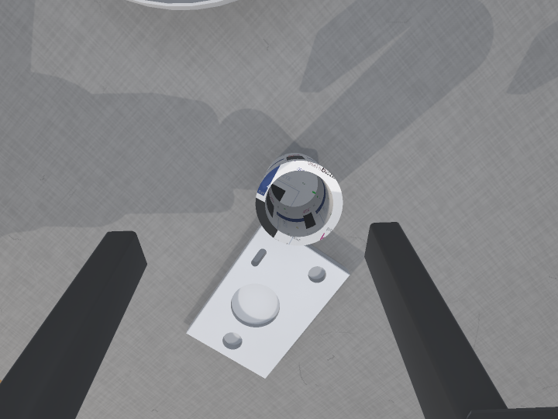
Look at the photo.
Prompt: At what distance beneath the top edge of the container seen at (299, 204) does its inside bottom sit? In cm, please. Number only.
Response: 6

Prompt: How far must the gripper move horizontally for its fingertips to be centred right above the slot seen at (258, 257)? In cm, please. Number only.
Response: 3

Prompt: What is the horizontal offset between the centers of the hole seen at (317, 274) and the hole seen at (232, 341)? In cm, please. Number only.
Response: 8

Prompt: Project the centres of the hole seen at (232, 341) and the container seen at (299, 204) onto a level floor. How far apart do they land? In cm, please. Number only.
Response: 12

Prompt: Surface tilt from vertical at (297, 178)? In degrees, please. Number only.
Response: 90

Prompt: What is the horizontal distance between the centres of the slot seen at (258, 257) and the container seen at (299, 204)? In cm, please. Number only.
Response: 5

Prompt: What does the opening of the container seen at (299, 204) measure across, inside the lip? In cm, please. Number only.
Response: 3

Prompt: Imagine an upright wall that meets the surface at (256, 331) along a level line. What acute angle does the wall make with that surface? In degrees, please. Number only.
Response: 89

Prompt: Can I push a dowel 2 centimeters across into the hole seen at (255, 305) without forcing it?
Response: Yes

